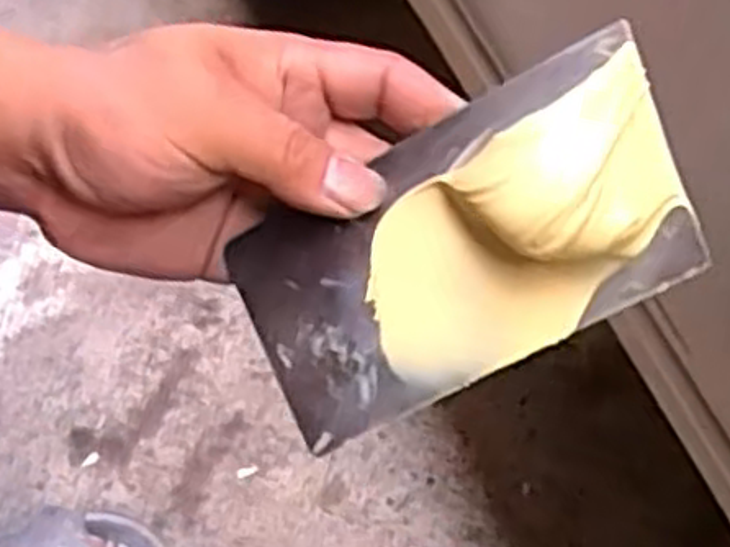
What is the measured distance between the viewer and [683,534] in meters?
0.759

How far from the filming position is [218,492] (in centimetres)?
80.2

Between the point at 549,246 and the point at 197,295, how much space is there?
2.141ft

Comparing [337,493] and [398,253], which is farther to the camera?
[337,493]

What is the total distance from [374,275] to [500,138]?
0.182 feet

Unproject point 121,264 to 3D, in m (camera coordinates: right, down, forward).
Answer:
(-0.077, -0.003, 0.337)

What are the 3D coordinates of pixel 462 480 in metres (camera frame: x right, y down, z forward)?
(0.073, 0.155, 0.803)

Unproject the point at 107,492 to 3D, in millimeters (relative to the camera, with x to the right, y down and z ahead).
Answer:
(-195, 165, 804)

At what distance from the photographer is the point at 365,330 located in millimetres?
324

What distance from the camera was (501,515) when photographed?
2.577 feet

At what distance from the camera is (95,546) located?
0.736 m

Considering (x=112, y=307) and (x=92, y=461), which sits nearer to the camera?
(x=92, y=461)

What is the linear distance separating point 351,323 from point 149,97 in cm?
9.0

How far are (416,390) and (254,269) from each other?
0.064 m

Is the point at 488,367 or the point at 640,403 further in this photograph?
the point at 640,403

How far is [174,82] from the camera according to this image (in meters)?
0.301

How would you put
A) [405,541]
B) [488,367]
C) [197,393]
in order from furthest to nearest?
[197,393], [405,541], [488,367]

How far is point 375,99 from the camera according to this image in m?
0.326

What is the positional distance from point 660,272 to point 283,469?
1.798 feet

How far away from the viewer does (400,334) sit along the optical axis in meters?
0.320

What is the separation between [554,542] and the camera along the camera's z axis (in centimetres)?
77.2

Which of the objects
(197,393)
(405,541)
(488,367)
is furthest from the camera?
(197,393)
